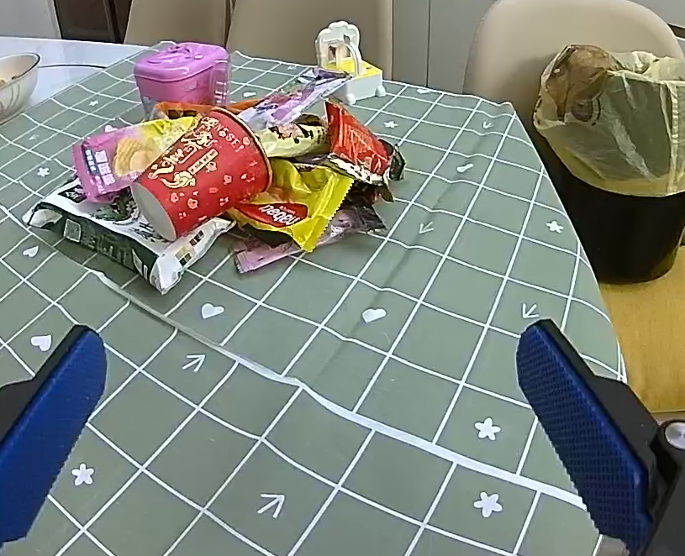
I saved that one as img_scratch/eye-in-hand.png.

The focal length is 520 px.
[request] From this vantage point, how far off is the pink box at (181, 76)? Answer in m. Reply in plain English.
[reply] Looks like 0.435 m.
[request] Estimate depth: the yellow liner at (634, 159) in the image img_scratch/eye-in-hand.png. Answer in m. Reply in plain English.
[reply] Estimated at 0.507 m.
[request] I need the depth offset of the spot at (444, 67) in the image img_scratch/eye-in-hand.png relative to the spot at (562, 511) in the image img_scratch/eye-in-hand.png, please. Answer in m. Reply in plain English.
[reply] Just about 0.993 m.
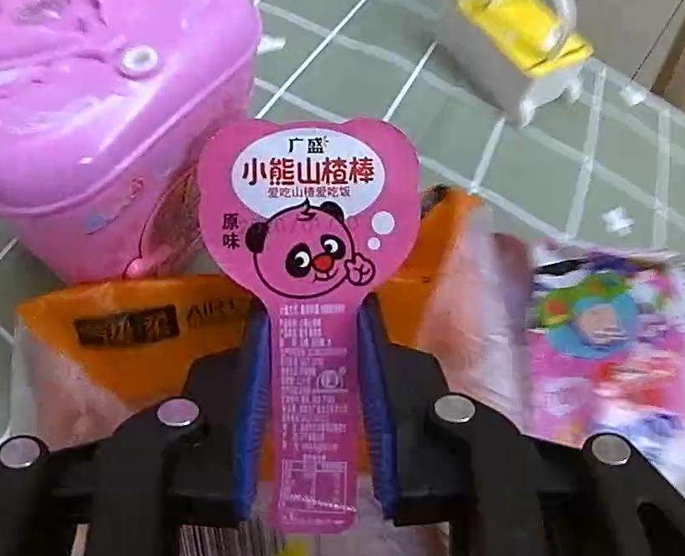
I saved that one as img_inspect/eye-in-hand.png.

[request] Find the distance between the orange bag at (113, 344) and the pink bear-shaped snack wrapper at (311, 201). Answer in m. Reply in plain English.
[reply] ~0.061 m
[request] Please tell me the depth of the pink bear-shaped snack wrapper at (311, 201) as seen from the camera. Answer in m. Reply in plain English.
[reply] Its depth is about 0.114 m.
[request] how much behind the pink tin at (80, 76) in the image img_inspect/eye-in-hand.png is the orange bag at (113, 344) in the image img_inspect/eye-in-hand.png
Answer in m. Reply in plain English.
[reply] 0.032 m.
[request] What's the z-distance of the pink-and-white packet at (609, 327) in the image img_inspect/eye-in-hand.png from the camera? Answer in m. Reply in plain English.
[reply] It's 0.159 m away.
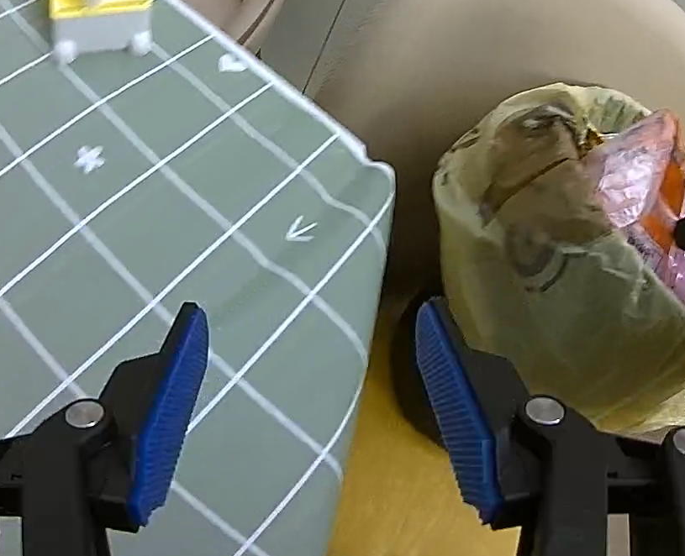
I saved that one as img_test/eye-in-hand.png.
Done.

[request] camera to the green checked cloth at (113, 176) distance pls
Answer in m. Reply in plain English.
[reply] Roughly 0.221 m from the viewpoint.
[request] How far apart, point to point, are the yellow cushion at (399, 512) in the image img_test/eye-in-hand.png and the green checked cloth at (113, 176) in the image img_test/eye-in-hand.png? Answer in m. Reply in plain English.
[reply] Roughly 0.369 m.
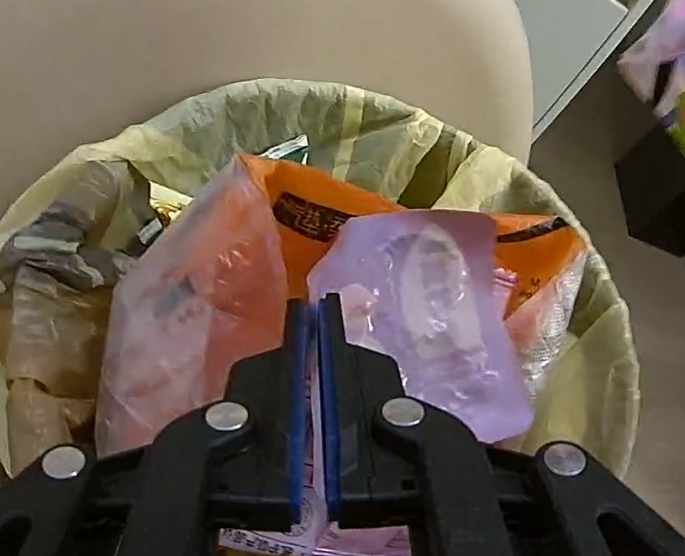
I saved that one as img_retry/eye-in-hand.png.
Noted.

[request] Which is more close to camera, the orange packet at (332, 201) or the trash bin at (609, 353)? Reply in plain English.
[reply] Pretty sure it's the orange packet.
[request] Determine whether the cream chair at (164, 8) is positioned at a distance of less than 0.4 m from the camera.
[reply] yes
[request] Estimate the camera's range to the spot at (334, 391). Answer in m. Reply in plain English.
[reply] 0.091 m from the camera.
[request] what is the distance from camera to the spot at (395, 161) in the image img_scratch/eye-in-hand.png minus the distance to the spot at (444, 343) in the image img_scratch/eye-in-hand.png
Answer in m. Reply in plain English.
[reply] 0.114 m more distance.
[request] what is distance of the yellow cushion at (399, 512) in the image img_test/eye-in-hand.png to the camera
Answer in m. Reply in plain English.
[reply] Maybe 0.431 m.
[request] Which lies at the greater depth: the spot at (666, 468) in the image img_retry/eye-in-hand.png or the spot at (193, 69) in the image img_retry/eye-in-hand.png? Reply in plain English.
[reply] The spot at (666, 468) in the image img_retry/eye-in-hand.png is further.
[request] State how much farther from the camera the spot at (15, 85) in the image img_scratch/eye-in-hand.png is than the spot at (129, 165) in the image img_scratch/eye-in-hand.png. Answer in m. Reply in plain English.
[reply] Around 0.165 m deeper.
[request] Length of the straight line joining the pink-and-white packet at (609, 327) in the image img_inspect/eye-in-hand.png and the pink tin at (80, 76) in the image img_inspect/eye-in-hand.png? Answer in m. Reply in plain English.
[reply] Somewhere around 0.170 m.
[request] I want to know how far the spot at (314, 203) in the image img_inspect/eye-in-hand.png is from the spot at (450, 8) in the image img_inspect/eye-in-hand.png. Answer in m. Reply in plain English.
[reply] Roughly 0.173 m.
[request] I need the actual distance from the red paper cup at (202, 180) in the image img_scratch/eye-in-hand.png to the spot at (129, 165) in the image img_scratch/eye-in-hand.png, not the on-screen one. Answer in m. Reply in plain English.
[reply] About 0.094 m apart.
